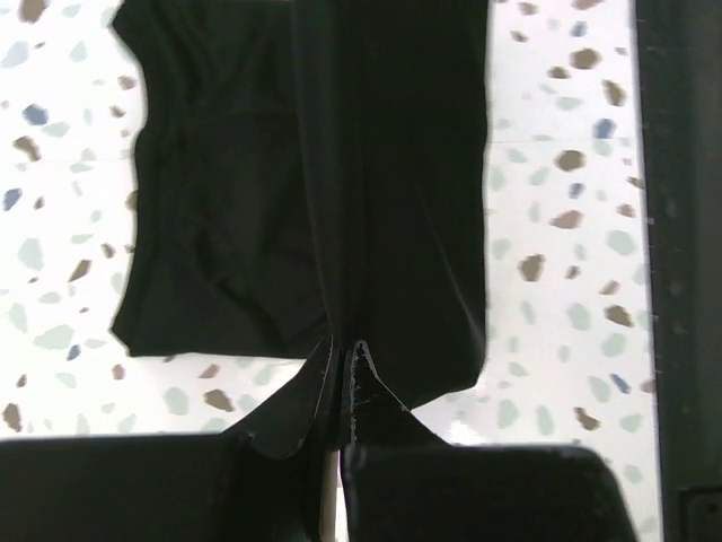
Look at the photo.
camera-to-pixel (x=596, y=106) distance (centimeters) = 29.9
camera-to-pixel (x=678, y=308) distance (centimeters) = 29.6
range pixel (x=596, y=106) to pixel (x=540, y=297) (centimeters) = 13.7
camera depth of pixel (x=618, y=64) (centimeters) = 30.0
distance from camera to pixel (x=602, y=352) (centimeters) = 29.8
